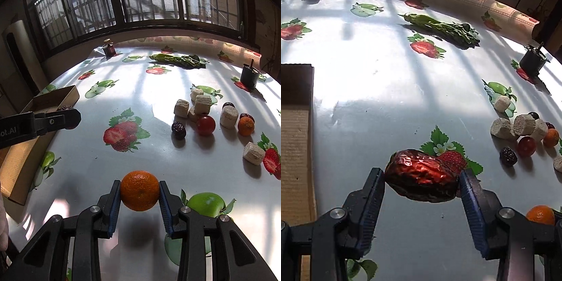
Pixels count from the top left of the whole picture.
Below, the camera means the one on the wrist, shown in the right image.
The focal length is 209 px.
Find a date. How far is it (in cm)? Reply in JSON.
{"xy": [421, 177], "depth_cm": 11.1}
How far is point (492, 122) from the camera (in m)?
0.309
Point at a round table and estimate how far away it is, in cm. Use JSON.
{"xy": [388, 93], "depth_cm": 28.0}
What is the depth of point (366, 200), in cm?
8.7
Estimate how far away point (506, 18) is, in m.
0.638
